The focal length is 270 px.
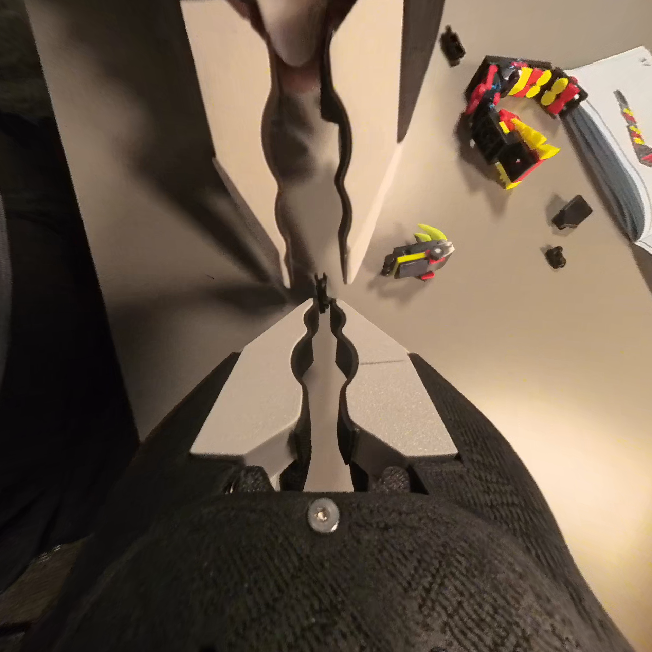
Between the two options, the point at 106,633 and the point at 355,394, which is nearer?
the point at 106,633

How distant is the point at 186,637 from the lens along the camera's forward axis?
0.038 metres

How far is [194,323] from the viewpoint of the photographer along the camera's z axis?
0.148 meters

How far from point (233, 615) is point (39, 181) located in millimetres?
279

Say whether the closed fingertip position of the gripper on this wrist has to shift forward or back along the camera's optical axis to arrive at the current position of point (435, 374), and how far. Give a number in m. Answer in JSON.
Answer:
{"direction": "back", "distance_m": 0.066}

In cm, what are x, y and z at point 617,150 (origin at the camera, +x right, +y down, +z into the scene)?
(19.8, -11.9, 18.6)

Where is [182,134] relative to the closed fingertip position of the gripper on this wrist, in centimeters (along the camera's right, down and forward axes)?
(-8.2, -9.6, 0.3)

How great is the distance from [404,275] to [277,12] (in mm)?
119

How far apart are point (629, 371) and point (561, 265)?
0.286ft

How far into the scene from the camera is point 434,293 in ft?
0.561

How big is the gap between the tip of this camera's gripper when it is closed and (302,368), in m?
0.057

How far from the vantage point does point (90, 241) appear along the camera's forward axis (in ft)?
0.471

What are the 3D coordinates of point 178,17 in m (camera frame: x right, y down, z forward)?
(-0.046, -0.096, 0.085)

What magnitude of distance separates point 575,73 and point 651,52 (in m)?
0.093

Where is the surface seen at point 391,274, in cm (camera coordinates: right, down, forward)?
(4.0, -3.2, 16.7)

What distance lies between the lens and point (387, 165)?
0.110 metres

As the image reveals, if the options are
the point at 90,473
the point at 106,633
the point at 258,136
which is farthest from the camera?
the point at 90,473

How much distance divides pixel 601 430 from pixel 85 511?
0.380 m

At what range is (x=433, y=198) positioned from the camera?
178 mm

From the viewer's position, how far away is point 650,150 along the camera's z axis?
0.626 ft

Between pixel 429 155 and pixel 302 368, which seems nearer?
pixel 302 368

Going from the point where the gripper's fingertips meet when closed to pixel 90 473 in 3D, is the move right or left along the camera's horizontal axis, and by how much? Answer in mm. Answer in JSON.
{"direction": "left", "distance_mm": 177}

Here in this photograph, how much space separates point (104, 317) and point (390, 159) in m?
0.223

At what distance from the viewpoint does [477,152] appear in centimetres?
18.6

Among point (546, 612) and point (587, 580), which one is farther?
point (587, 580)

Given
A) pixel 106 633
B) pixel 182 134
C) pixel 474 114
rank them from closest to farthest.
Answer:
1. pixel 106 633
2. pixel 182 134
3. pixel 474 114

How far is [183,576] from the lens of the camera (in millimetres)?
43
